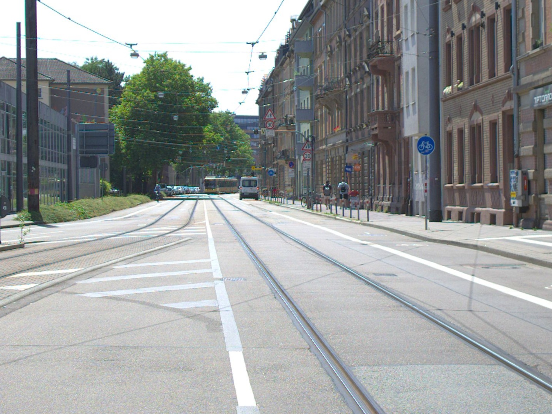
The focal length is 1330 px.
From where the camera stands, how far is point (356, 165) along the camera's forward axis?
257 feet

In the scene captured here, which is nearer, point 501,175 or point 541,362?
point 541,362

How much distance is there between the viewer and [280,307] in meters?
16.3

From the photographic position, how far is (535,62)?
3780cm

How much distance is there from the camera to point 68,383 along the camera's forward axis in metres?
10.2

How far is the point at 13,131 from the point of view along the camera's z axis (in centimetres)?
6997

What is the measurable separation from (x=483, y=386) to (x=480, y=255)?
59.9 ft

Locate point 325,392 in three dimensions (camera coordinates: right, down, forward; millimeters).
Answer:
(363, 1367, 9867)

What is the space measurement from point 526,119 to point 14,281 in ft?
70.6

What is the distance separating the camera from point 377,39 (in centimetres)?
7362

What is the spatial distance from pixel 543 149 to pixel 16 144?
4104 cm

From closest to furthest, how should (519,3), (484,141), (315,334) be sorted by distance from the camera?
(315,334) < (519,3) < (484,141)

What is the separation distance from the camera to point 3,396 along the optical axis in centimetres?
956

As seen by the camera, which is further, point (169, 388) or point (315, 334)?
point (315, 334)

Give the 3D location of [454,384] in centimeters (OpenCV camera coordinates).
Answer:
(136, 134, 1016)

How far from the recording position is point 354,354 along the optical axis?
11.9 meters

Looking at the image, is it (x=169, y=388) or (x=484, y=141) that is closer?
(x=169, y=388)

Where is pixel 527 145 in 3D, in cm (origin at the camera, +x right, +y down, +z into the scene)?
(726, -177, 3852)

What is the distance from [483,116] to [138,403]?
1457 inches

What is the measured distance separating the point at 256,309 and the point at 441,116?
109 ft

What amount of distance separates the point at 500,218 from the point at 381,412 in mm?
33947

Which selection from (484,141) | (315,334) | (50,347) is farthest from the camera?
(484,141)

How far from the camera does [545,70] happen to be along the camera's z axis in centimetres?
3676
